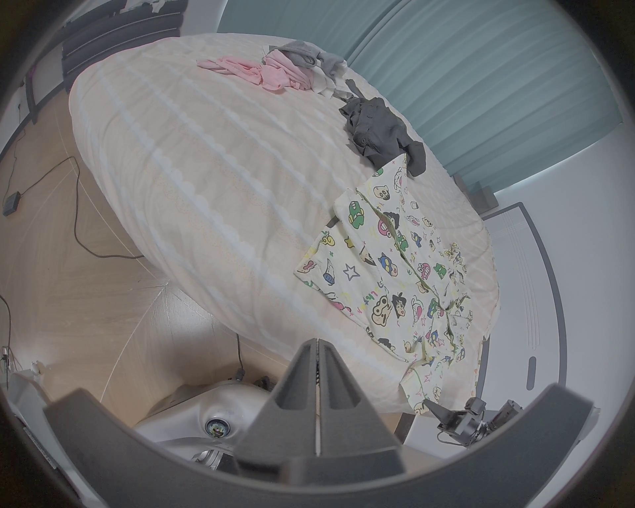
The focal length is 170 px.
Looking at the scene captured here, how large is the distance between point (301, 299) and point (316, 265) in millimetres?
52

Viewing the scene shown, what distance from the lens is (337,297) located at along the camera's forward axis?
238mm

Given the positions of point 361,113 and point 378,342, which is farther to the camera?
point 361,113

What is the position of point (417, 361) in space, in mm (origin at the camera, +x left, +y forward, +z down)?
(-212, 289, 226)

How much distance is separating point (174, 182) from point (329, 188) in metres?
0.24

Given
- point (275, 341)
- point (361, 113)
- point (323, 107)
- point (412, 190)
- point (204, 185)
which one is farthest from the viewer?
point (412, 190)

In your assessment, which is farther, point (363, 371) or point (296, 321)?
point (363, 371)

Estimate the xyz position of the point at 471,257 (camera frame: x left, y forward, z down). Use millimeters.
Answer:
(-680, 590, 13)

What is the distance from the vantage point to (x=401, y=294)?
1.011ft

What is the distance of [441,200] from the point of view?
2.206ft

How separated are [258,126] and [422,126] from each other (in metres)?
1.54

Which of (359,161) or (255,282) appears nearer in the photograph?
(255,282)

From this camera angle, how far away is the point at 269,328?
21.6 cm

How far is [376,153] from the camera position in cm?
34.6

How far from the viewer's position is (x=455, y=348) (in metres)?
0.34

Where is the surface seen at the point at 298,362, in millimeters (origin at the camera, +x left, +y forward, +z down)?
(8, 70, 49)

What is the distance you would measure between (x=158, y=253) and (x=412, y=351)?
0.46m

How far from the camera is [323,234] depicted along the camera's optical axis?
0.26 meters

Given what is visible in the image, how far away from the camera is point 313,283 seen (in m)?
0.23

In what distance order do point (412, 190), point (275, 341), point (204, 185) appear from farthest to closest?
point (412, 190) → point (275, 341) → point (204, 185)

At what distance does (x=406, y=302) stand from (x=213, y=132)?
46.3cm

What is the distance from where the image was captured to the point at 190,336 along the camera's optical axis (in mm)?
442

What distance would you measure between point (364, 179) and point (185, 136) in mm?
357
